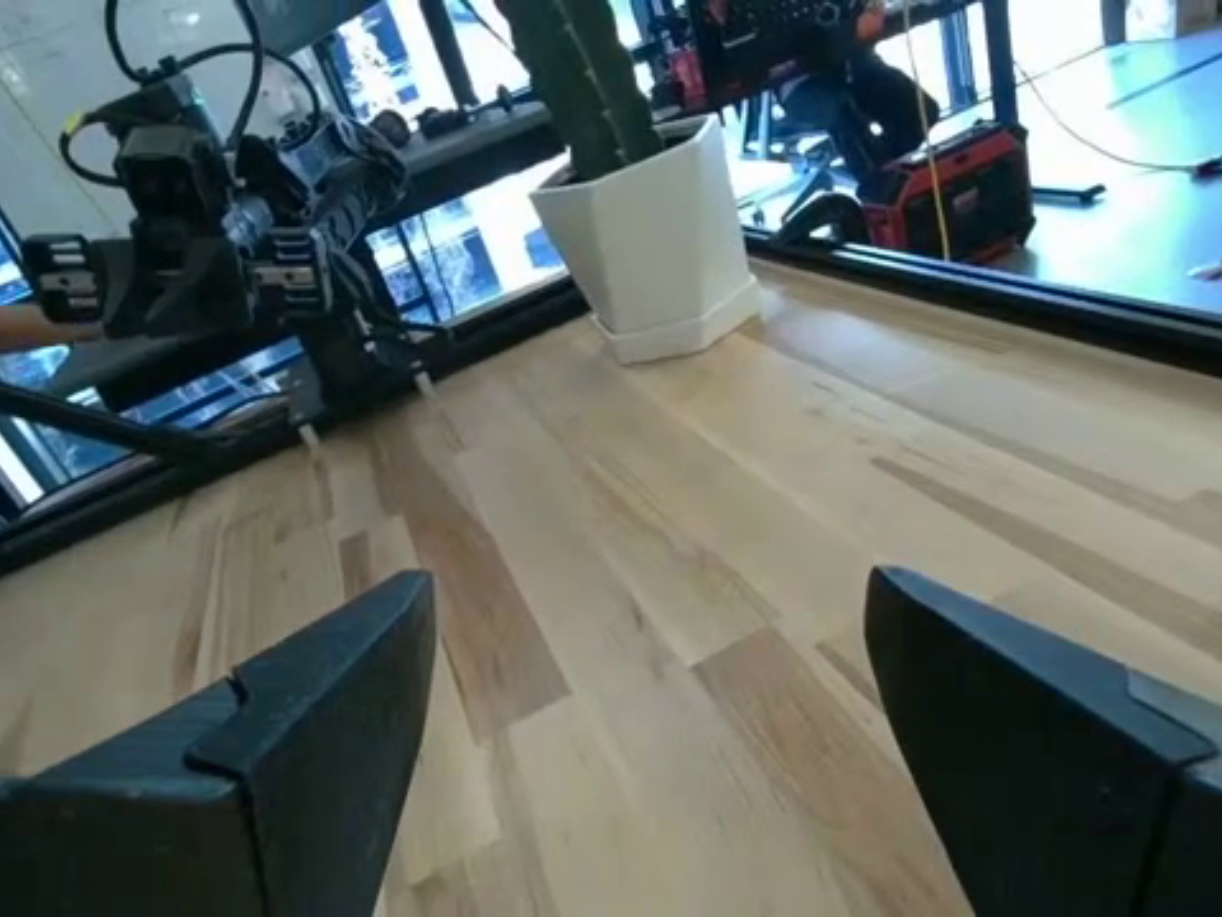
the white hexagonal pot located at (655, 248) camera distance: 55.6 cm.
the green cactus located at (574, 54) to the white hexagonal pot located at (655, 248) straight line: 13.6 cm.
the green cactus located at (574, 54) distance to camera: 54.1 cm.
